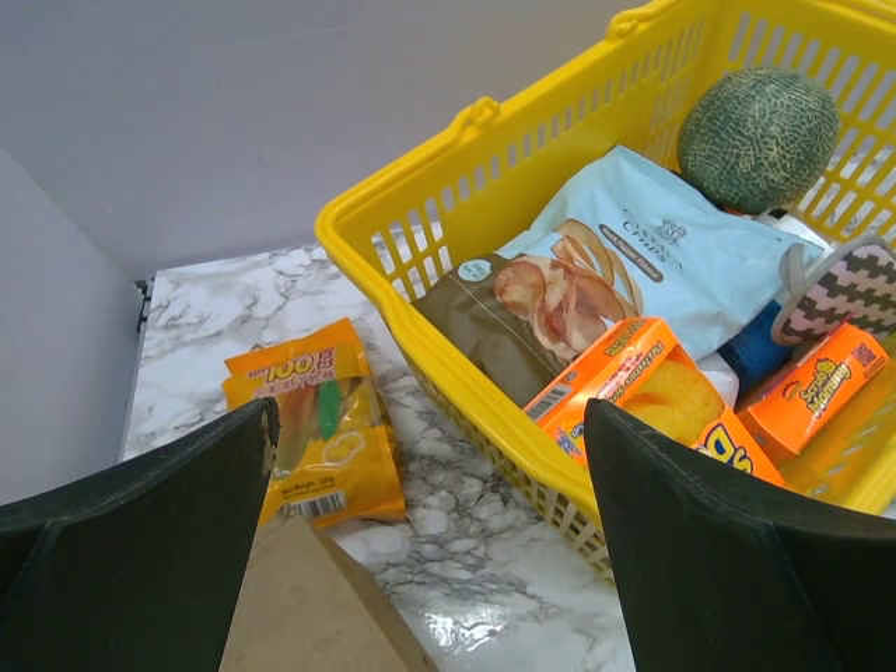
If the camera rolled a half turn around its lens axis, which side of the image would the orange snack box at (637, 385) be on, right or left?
left
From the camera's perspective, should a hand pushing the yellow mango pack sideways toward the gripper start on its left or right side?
left
